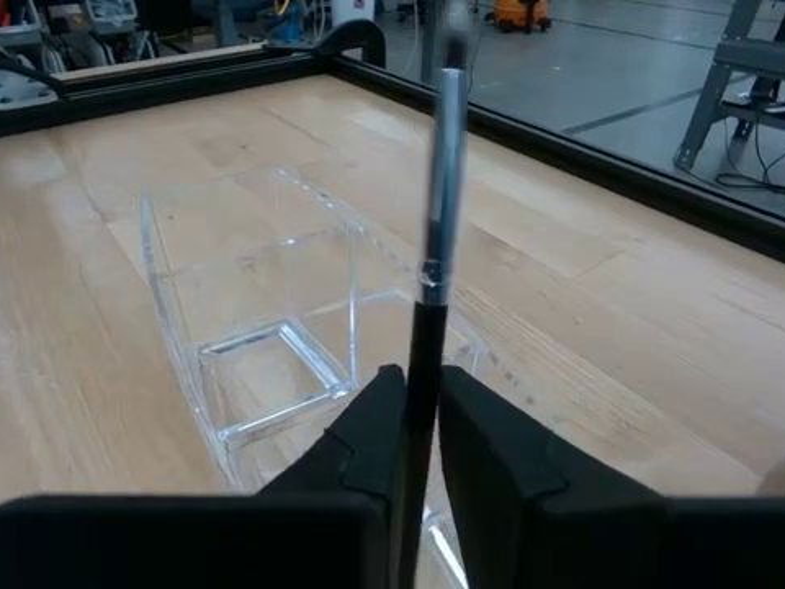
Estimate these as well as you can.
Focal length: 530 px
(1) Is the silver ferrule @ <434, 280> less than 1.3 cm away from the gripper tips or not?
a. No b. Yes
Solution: a. No
